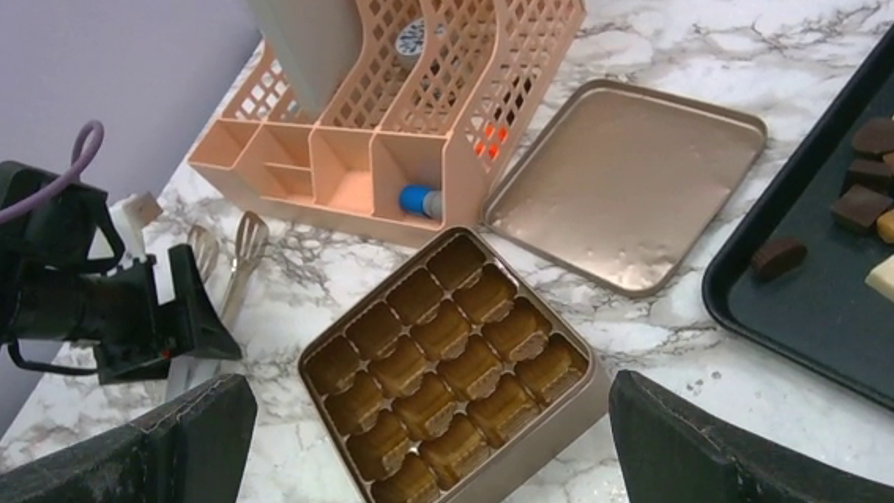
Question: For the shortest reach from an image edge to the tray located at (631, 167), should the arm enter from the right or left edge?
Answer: Right

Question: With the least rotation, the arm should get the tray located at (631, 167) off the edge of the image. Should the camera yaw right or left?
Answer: Left

